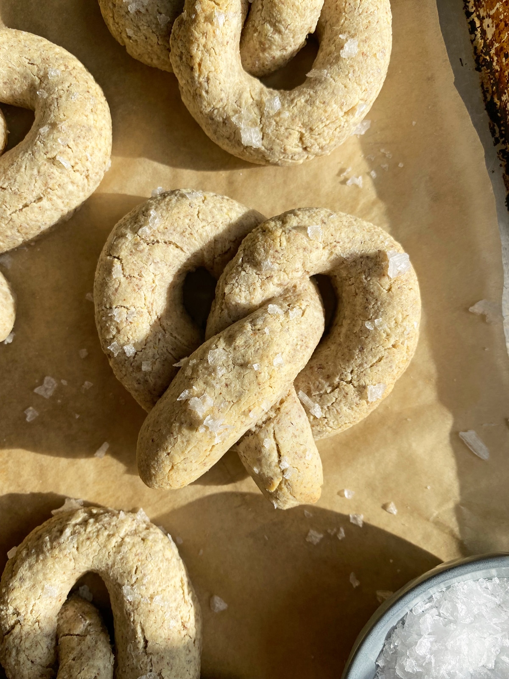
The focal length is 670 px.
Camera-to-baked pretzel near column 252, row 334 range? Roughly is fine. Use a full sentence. The baked pretzel near column 252, row 334 appears at a camera distance of 193 mm.
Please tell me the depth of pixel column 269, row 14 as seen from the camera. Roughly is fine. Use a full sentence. The estimated depth of pixel column 269, row 14 from the camera is 206 mm.
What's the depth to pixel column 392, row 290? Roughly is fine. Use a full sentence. The depth of pixel column 392, row 290 is 204 mm.
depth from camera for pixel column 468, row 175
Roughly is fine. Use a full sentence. Seen from the camera, pixel column 468, row 175 lies at a depth of 226 mm.
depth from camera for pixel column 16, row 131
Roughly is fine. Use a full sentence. The distance between the lens and pixel column 16, row 131 is 234 mm.
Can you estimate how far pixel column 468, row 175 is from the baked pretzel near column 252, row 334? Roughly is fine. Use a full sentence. The estimated distance from pixel column 468, row 175 to the baked pretzel near column 252, row 334 is 97 mm.
